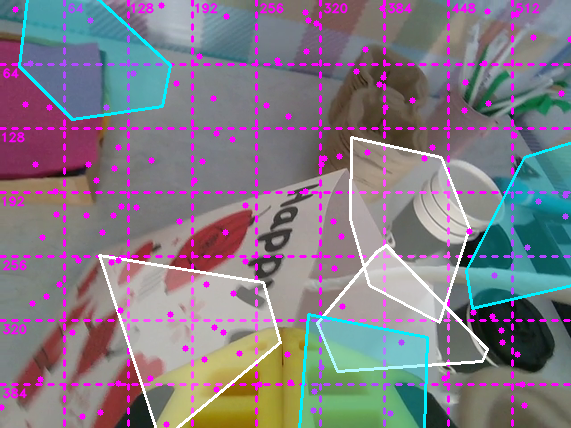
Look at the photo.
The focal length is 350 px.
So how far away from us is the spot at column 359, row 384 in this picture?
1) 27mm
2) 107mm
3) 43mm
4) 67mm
4) 67mm
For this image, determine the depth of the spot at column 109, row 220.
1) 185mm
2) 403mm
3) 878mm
2) 403mm
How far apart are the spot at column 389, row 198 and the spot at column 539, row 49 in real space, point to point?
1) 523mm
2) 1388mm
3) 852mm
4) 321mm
1) 523mm
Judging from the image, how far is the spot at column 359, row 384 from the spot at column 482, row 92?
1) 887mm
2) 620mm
2) 620mm
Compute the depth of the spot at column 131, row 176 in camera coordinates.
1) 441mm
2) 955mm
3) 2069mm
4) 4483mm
1) 441mm
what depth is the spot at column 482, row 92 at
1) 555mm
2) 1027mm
1) 555mm
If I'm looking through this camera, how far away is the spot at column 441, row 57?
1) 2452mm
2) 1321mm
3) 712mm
3) 712mm
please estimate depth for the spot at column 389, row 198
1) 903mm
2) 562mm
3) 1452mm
2) 562mm
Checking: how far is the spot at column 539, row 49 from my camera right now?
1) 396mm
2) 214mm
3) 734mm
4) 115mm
3) 734mm
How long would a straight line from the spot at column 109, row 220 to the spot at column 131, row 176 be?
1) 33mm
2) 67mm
2) 67mm
